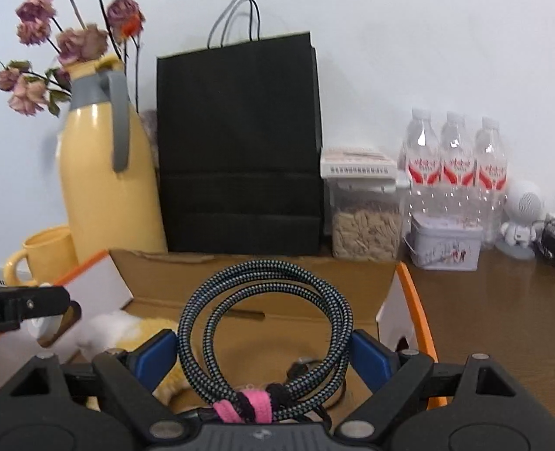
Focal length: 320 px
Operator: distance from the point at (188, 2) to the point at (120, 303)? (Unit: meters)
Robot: 0.542 meters
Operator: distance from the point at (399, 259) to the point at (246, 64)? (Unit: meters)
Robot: 0.357 meters
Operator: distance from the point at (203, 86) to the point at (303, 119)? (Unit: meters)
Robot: 0.160 meters
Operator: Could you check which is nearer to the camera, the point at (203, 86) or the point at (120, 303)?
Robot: The point at (120, 303)
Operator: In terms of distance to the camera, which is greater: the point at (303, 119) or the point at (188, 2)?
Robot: The point at (188, 2)
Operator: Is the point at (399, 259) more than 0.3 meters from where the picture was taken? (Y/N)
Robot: Y
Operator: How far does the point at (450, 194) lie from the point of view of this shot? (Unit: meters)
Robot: 0.463 meters
